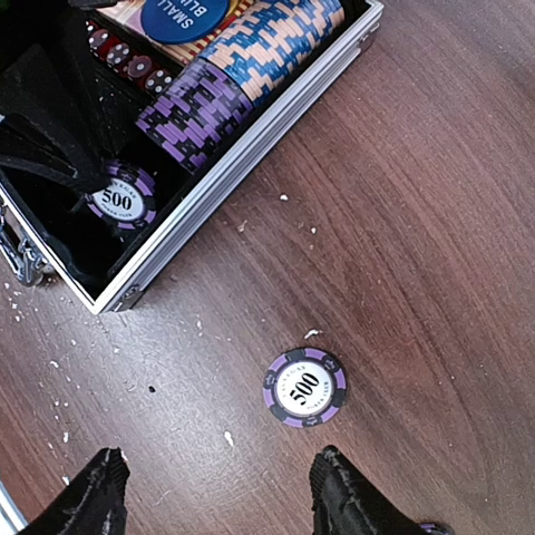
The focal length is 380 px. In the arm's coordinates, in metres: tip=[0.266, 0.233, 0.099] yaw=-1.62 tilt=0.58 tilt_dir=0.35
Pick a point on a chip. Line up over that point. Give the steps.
Chip: pixel (303, 385)
Going straight down, the gripper lands at: (260, 396)
Gap right in the picture ≈ 0.020 m
Gap up in the picture ≈ 0.006 m
Picture right, in the arm's axes = (cos(yaw), sin(yaw)) = (cos(-1.62), sin(-1.62)) = (-0.049, -0.999)
Picture up, in the arm's axes = (-sin(yaw), cos(yaw)) = (0.999, -0.049)
Move = gap right × picture right + gap up × picture up = 0.020 × (-0.049, -0.999) + 0.006 × (0.999, -0.049) = (0.005, -0.020) m
New position = tip + move = (0.266, 0.233) + (0.005, -0.020) = (0.271, 0.213) m
Distance to move = √(0.005² + (-0.020)²) = 0.021 m
Lined up before moving (within 0.02 m)? 0.021 ≥ 0.02, so no
